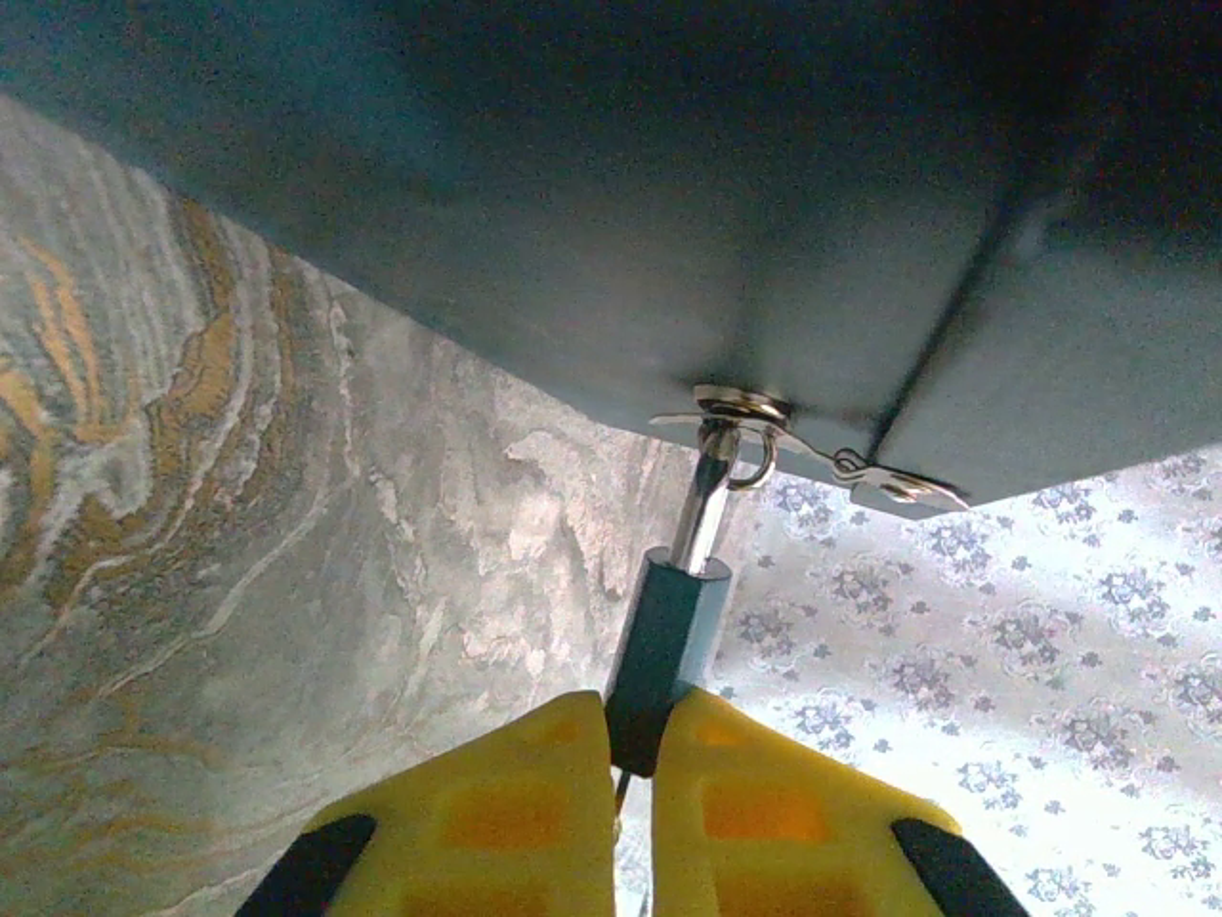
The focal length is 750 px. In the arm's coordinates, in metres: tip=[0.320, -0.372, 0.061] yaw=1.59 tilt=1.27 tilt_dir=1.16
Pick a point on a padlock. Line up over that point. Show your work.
Padlock: at (669, 640)
Going straight down, the gripper lands at: (340, 637)
Offset right in the picture ≈ 0.009 m
Offset up in the picture ≈ 0.012 m
Picture right, in the arm's axes = (cos(yaw), sin(yaw)) = (cos(1.59), sin(1.59)) = (-0.019, 1.000)
Picture up, in the arm's axes = (-sin(yaw), cos(yaw)) = (-1.000, -0.019)
Move = offset right · picture right + offset up · picture up = 0.009 · (-0.019, 1.000) + 0.012 · (-1.000, -0.019) = (-0.012, 0.009) m
Goal = tip + move = (0.320, -0.372) + (-0.012, 0.009) = (0.308, -0.363) m
Distance to move = √((-0.012)² + 0.009²) = 0.015 m
Lined up before moving (within 0.02 m)? 0.015 < 0.02, so yes
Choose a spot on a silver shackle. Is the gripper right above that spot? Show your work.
Silver shackle: at (711, 488)
Going straight down, the gripper lands at: (340, 637)
Offset right in the picture ≈ 0.024 m
Offset up in the picture ≈ 0.023 m
Picture right, in the arm's axes = (cos(yaw), sin(yaw)) = (cos(1.59), sin(1.59)) = (-0.019, 1.000)
Picture up, in the arm's axes = (-sin(yaw), cos(yaw)) = (-1.000, -0.019)
Move = offset right · picture right + offset up · picture up = 0.024 · (-0.019, 1.000) + 0.023 · (-1.000, -0.019) = (-0.023, 0.024) m
Goal = tip + move = (0.320, -0.372) + (-0.023, 0.024) = (0.297, -0.348) m
Distance to move = √((-0.023)² + 0.024²) = 0.033 m
Lined up (within 0.02 m)? 0.033 ≥ 0.02, so no
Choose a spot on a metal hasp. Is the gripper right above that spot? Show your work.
Metal hasp: at (764, 411)
Going straight down, the gripper lands at: (340, 637)
Offset right in the picture ≈ 0.032 m
Offset up in the picture ≈ 0.030 m
Picture right, in the arm's axes = (cos(yaw), sin(yaw)) = (cos(1.59), sin(1.59)) = (-0.019, 1.000)
Picture up, in the arm's axes = (-sin(yaw), cos(yaw)) = (-1.000, -0.019)
Move = offset right · picture right + offset up · picture up = 0.032 · (-0.019, 1.000) + 0.030 · (-1.000, -0.019) = (-0.031, 0.031) m
Goal = tip + move = (0.320, -0.372) + (-0.031, 0.031) = (0.289, -0.341) m
Distance to move = √((-0.031)² + 0.031²) = 0.044 m
Lined up (within 0.02 m)? 0.044 ≥ 0.02, so no
